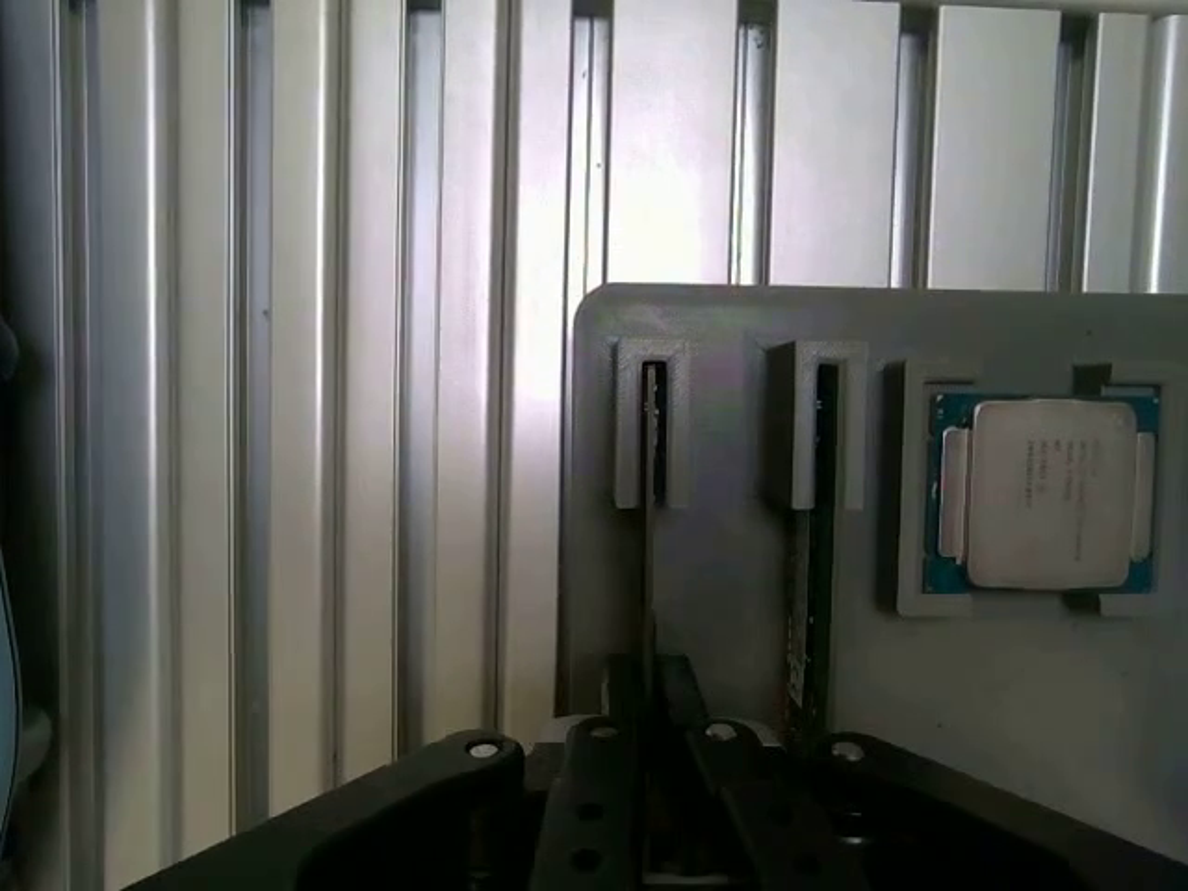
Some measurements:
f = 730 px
Prompt: is the square silver processor @ (1049, 515) thinner than 0.024 m across
a. No b. Yes
Response: a

Prompt: Tell me the distance from the viewpoint to the square silver processor @ (1049, 515).
a. 0.08 m b. 0.34 m c. 0.16 m
Response: c

